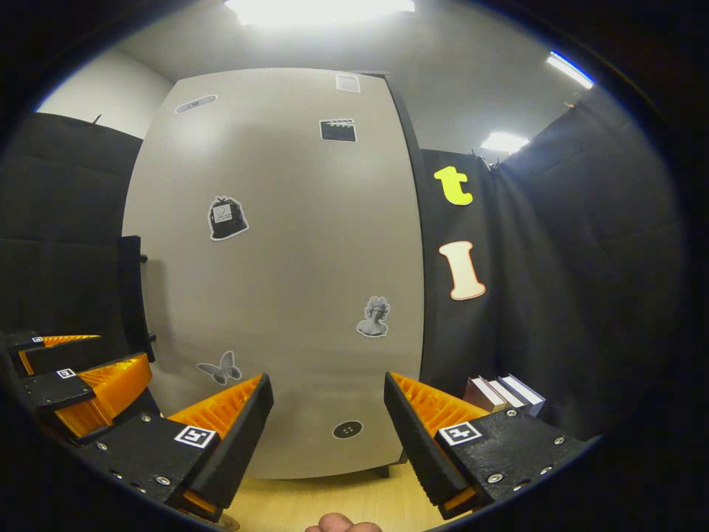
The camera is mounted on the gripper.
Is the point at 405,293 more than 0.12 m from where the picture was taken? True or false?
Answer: True.
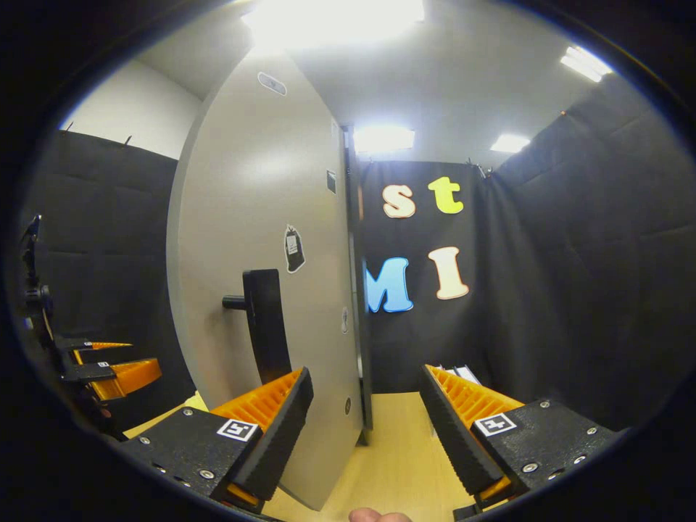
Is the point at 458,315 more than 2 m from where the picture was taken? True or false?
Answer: False.
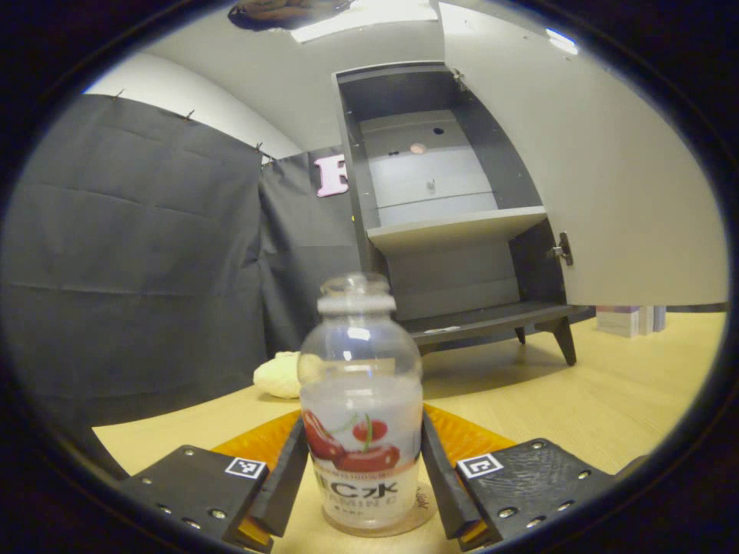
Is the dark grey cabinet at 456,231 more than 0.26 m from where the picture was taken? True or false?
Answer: True.
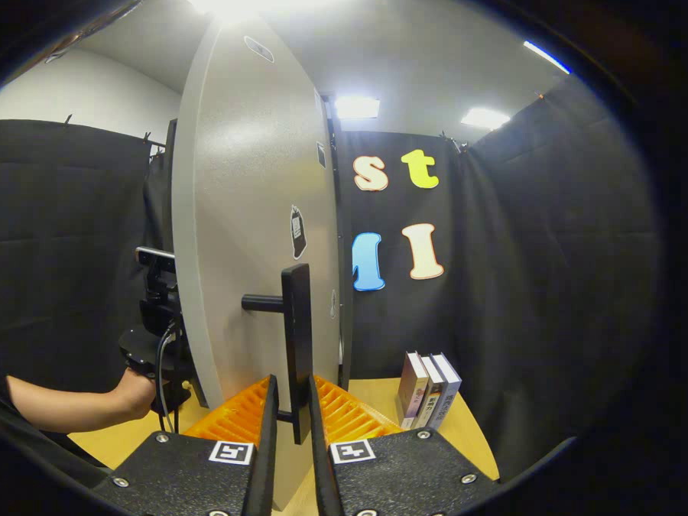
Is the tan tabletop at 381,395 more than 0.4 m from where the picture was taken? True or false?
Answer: True.
